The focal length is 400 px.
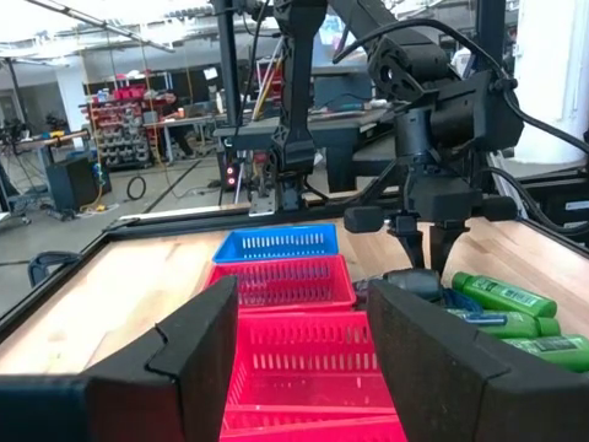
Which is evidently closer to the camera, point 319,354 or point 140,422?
point 140,422

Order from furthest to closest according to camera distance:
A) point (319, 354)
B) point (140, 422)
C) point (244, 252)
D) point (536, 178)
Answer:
point (536, 178) > point (244, 252) > point (319, 354) > point (140, 422)

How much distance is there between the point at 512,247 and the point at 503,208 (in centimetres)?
21.3

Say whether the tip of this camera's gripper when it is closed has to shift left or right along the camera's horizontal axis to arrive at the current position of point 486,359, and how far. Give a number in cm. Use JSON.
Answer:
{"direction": "right", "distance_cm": 2.8}

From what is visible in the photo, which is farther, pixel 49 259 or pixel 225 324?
pixel 49 259

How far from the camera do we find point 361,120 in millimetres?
1154

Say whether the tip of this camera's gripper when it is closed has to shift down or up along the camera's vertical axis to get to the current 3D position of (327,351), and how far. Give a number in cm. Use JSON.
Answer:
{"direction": "down", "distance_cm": 10.8}

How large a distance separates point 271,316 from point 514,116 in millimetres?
311

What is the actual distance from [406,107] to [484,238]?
1.160 ft

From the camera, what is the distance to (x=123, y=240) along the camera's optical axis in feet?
2.863

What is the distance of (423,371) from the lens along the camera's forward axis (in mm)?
77

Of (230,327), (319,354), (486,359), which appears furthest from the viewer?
(319,354)

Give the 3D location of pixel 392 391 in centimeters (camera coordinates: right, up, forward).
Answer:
(2.2, -3.9, 9.2)

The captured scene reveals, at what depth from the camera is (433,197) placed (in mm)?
416

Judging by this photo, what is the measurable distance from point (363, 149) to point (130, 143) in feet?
12.252

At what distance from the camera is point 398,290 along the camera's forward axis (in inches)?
3.82

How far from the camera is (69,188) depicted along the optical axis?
3.391 m

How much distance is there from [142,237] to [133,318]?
1.218 feet

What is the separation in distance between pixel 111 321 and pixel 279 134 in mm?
403

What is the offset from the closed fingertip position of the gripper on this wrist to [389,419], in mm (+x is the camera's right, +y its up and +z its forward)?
(61, -113, 159)

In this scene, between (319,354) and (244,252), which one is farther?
(244,252)

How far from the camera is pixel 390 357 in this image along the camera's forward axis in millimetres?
92

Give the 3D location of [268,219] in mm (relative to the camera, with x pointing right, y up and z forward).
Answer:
(-57, 4, 837)

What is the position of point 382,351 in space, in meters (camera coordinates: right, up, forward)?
(0.021, -0.031, 0.097)

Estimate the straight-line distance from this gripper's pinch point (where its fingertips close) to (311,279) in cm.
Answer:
40.7

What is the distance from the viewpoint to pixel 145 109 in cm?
425.1

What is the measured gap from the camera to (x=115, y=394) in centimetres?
3.8
